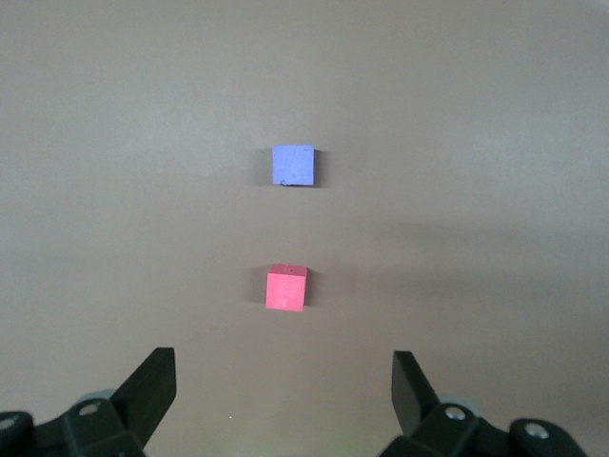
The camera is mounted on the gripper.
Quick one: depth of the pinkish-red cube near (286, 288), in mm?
Its depth is about 586 mm.
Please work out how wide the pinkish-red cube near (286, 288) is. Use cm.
I'd estimate 6.2 cm.
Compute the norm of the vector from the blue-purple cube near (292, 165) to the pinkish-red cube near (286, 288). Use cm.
It's about 19.2 cm.
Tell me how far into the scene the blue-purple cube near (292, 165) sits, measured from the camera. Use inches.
Close to 22.0 in.
